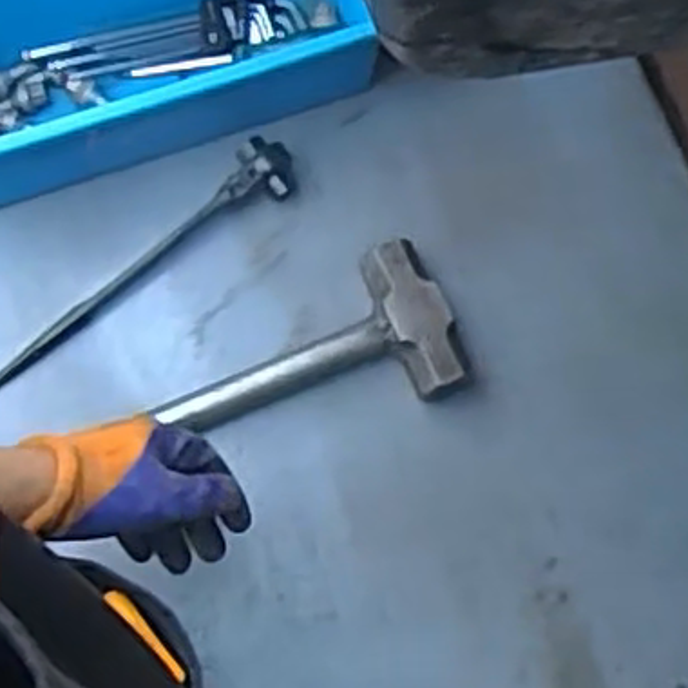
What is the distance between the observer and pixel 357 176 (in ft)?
3.16

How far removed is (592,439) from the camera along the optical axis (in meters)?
0.89

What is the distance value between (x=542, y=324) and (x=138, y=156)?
0.33 metres

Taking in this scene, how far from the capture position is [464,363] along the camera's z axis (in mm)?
902

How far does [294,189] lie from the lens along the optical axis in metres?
0.95

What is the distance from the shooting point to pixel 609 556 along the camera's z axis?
88.2cm

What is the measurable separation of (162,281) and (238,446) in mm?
144

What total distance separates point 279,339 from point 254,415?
0.07 metres

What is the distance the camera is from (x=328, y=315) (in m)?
0.92

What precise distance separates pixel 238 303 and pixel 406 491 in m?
0.19

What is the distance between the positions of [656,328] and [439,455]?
0.618 feet

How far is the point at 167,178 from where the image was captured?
926 millimetres

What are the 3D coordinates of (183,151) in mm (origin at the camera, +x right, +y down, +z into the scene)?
(-125, -150, 930)

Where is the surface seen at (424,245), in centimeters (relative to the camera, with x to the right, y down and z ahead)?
(6.2, -7.7, 94.5)

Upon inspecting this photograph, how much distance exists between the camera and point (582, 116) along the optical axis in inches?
38.25

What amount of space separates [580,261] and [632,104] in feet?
0.47

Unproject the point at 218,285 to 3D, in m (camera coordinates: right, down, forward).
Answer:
(-0.097, -0.046, 0.927)

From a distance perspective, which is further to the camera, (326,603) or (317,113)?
(317,113)

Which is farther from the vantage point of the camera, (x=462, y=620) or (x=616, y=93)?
(x=616, y=93)

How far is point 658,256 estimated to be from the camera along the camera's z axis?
0.94m
